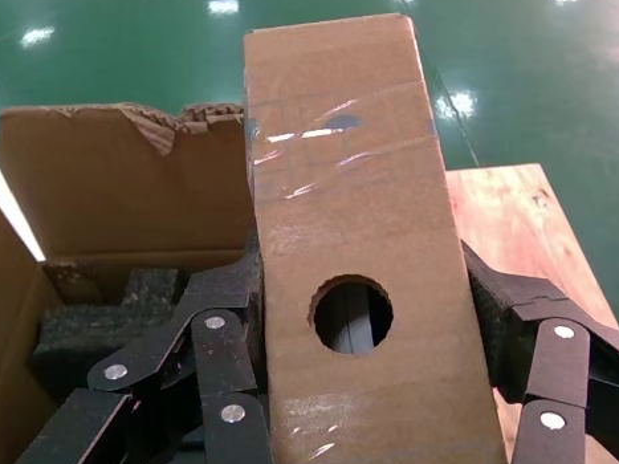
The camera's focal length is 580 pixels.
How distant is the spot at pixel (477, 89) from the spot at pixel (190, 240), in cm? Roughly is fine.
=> 147 cm
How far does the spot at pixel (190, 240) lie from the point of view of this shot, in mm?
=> 478 mm
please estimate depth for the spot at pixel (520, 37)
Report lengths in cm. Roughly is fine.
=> 190 cm
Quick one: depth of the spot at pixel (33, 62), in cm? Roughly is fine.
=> 158 cm
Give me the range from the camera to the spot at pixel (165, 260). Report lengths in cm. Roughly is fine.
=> 49 cm
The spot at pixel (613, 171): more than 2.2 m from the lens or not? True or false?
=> False
